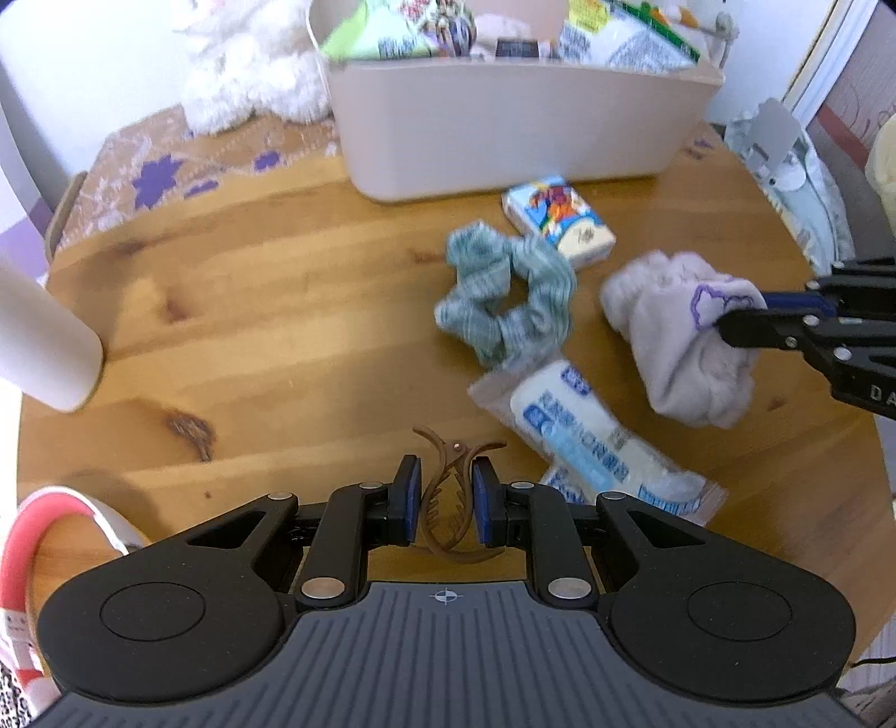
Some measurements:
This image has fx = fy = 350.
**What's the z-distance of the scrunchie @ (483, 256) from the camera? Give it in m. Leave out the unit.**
0.176

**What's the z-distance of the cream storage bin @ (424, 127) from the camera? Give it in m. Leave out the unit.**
0.147

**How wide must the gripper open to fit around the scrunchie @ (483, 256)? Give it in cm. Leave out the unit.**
6.1

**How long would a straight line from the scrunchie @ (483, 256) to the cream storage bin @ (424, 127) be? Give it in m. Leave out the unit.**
0.078

